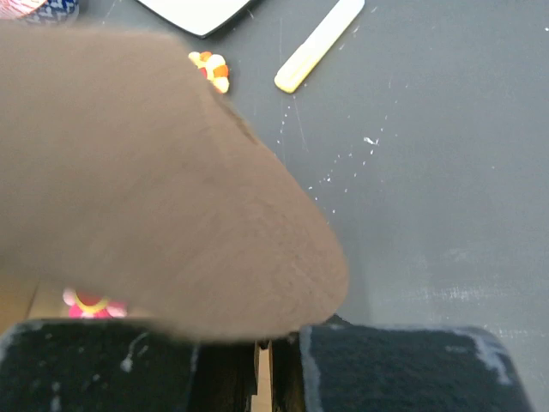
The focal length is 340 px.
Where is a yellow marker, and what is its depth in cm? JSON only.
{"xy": [302, 62], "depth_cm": 31.8}
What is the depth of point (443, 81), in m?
0.290
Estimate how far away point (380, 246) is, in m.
0.267
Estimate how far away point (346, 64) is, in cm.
32.0
